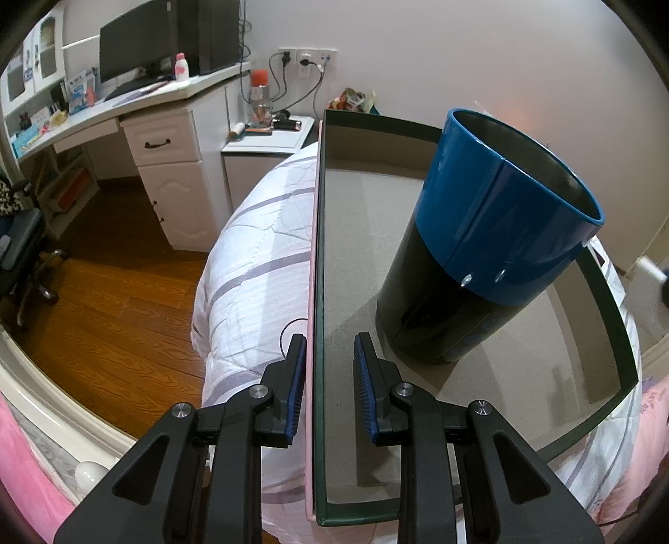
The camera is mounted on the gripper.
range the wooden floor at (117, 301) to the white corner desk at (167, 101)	85.0 centimeters.
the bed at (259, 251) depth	16.9 centimeters.
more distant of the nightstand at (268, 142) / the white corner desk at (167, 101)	The nightstand.
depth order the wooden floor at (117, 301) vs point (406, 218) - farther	The wooden floor at (117, 301).
